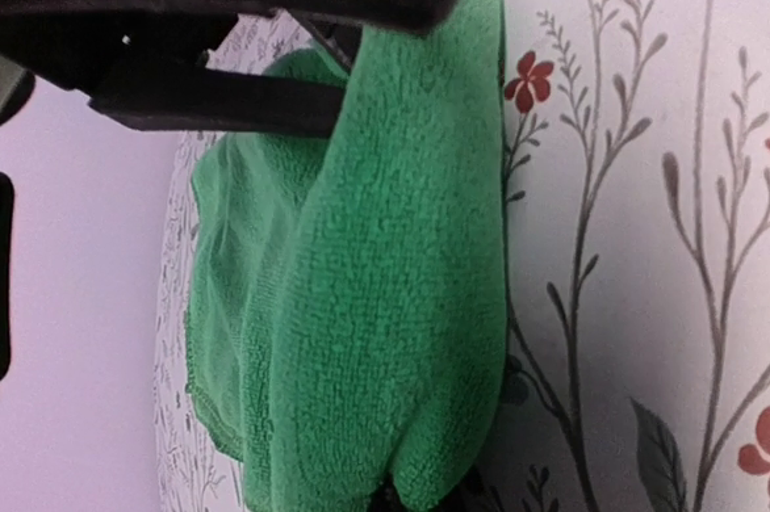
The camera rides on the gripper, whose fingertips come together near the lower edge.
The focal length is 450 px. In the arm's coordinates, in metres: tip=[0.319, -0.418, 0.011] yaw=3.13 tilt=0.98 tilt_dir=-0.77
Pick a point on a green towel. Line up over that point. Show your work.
Green towel: pixel (346, 315)
Spot straight below the gripper: (418, 495)
Gap right in the picture ≈ 0.018 m, after correcting for the viewing angle (in raw pixels, the point is left of the landing spot)
Gap up in the picture ≈ 0.040 m
Picture right, in the arm's axes = (cos(yaw), sin(yaw)) = (cos(3.13), sin(3.13)) = (-1.000, 0.012)
Picture up, in the arm's axes = (-sin(yaw), cos(yaw)) = (-0.012, -1.000)
Move = gap right × picture right + gap up × picture up = 0.018 × (-1.000, 0.012) + 0.040 × (-0.012, -1.000) = (-0.018, -0.040) m
Target = tip + move = (0.319, -0.418) + (-0.018, -0.040) = (0.301, -0.458) m
Length of the move = √((-0.018)² + (-0.040)²) = 0.044 m
Lined up before the move (within 0.02 m)? 0.044 ≥ 0.02, so no
